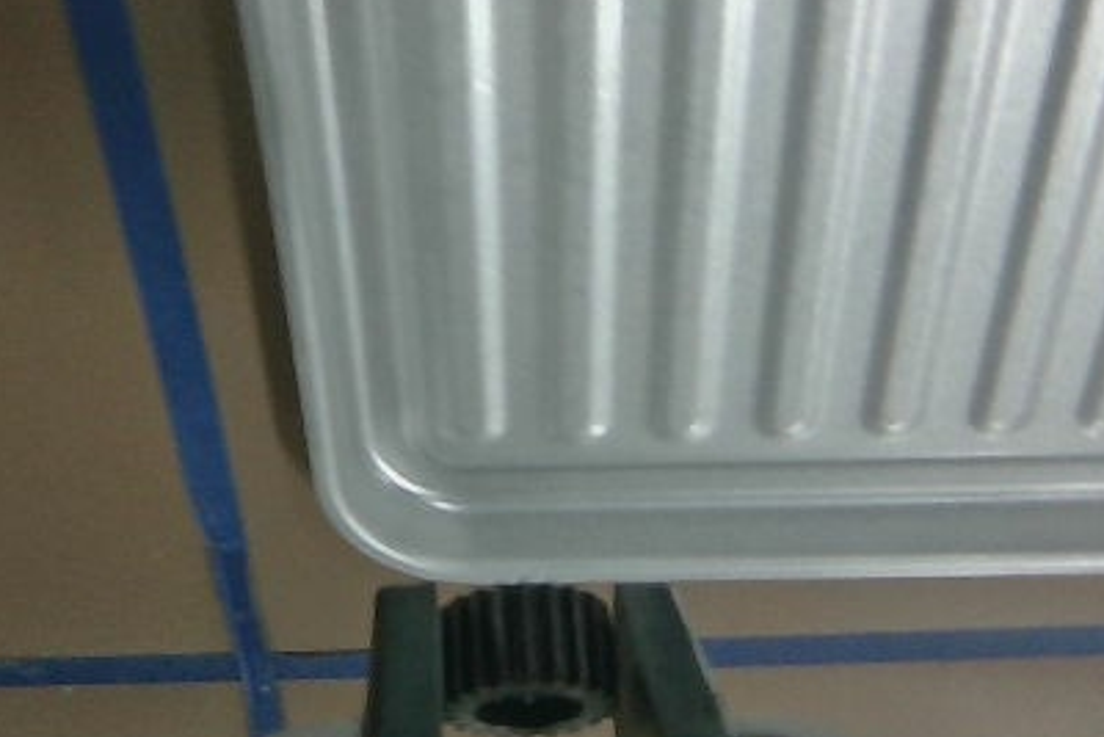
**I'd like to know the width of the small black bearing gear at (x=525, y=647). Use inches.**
0.7 inches.

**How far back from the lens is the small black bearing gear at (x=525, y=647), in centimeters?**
14.1 centimeters.

